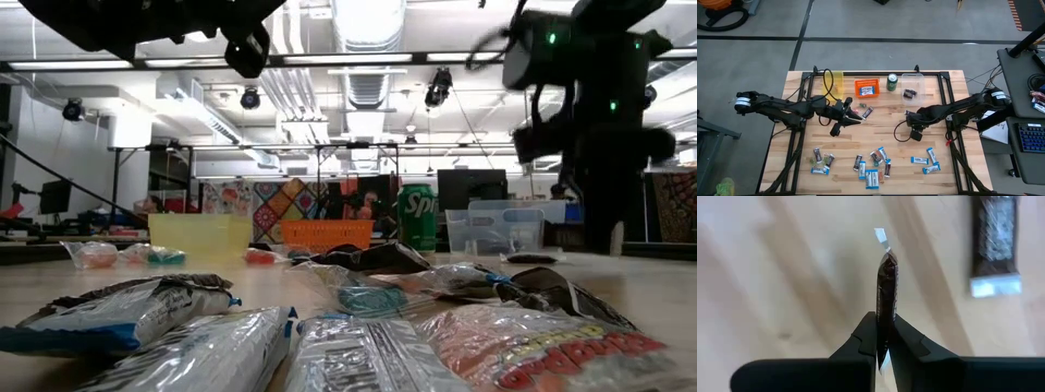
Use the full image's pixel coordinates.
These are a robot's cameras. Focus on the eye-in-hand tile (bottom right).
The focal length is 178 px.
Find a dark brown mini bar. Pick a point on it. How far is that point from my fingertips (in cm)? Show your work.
Where the fingertips would meet: at (887, 323), depth: about 10.9 cm
Dark brown mini bar: at (887, 284), depth: about 8.3 cm
Forward = object depth - fingertip depth = 8.3 - 10.9 = -2.6 cm
Right of the fingertips: about -0.3 cm
Down from the fingertips: about -2.3 cm
Total distance = sqrt(forward^2 + right^2 + down^2) = sqrt((-2.6)^2 + (-0.3)^2 + (-2.3)^2) = 3.5 cm
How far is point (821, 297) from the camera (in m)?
0.127
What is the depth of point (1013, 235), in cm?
11.3
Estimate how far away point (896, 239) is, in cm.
12.0
